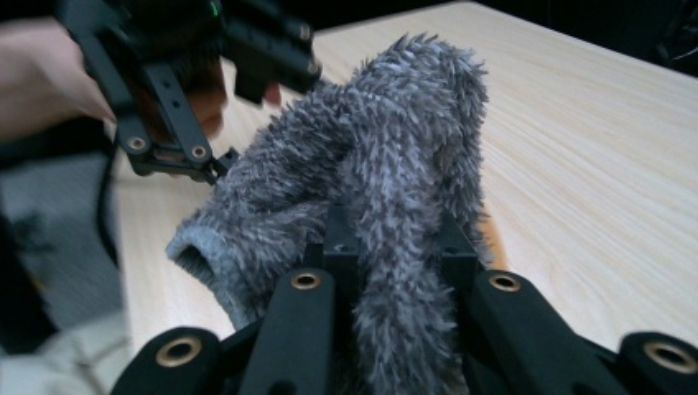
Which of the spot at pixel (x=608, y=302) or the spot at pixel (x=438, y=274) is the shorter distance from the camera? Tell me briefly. Closer: the spot at pixel (x=438, y=274)
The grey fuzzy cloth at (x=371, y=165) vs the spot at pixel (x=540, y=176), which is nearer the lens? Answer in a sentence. The grey fuzzy cloth at (x=371, y=165) is nearer.
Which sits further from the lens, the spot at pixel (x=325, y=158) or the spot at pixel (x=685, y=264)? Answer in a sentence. That's the spot at pixel (x=685, y=264).
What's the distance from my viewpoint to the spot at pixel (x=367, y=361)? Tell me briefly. Somewhere near 6.9cm.
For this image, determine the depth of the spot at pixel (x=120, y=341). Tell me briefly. Somewhere near 30.6cm.
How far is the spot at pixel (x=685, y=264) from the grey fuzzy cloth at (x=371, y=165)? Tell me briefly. Around 26.2cm, point to point.
